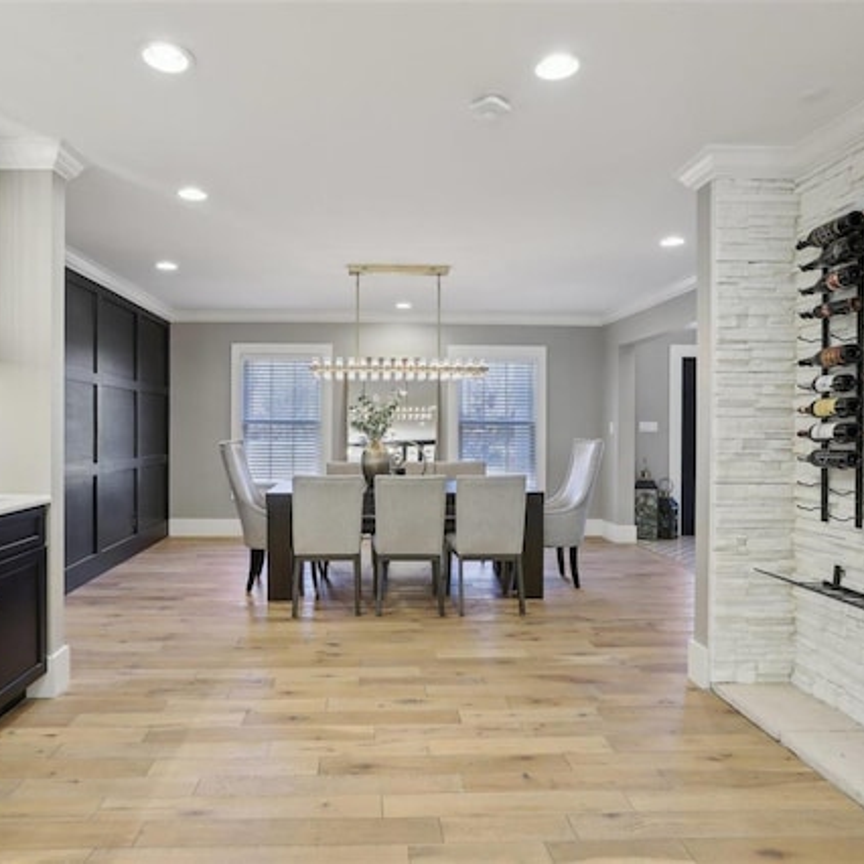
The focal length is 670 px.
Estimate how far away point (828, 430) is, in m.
2.697
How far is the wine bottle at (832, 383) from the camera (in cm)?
269.7
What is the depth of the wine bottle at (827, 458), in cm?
273.0
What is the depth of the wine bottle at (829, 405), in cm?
273.5
